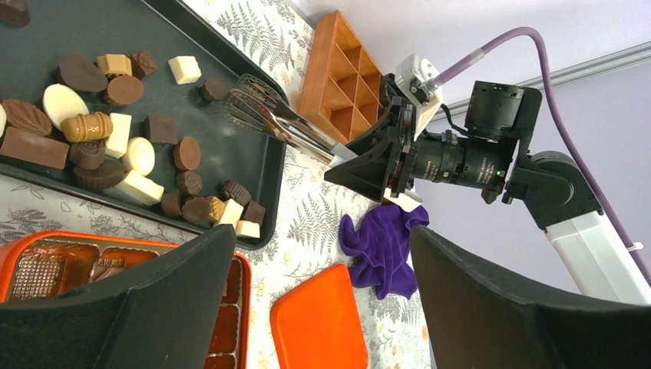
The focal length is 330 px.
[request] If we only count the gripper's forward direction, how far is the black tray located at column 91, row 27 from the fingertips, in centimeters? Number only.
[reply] 22.2
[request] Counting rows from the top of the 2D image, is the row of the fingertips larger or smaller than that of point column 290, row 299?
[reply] smaller
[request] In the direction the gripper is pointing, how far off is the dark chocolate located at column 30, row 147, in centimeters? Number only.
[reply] 9.0
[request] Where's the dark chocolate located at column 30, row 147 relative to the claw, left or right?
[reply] left
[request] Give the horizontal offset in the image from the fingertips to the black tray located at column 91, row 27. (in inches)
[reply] 8.4 to the left
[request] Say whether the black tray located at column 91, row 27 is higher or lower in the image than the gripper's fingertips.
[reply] higher
